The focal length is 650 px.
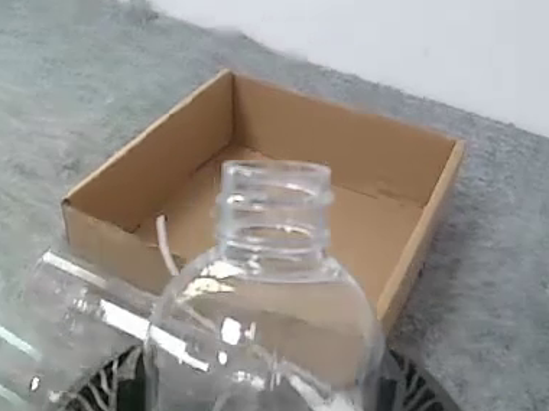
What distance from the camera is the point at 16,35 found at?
1.763 ft

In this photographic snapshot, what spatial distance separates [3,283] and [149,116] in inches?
6.78

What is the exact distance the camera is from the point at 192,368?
0.114 m

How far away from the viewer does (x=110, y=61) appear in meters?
0.516

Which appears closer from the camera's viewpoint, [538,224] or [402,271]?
[402,271]

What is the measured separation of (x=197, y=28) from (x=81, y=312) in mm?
330

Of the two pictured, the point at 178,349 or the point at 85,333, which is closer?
the point at 178,349

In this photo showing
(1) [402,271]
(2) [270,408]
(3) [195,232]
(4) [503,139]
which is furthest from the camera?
(4) [503,139]

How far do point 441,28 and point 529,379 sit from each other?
26.7 centimetres

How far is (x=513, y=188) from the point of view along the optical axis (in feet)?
1.358

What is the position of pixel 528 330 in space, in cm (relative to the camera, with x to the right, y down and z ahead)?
(12.5, 6.2, 32.1)

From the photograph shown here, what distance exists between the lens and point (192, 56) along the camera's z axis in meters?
0.527

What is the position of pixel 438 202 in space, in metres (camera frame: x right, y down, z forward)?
(0.081, -0.001, 0.321)

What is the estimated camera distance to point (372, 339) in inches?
4.65

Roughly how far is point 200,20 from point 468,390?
1.320 feet

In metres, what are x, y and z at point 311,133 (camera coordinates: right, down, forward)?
(0.023, -0.045, 0.407)

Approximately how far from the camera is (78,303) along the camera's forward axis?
12.42 inches

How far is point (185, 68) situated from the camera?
51.1cm

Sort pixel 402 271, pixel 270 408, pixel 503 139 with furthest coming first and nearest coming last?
pixel 503 139 > pixel 402 271 > pixel 270 408

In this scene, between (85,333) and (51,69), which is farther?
(51,69)

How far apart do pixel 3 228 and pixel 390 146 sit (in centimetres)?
22.3

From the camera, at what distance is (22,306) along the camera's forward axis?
313 millimetres

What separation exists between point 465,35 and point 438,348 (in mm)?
248
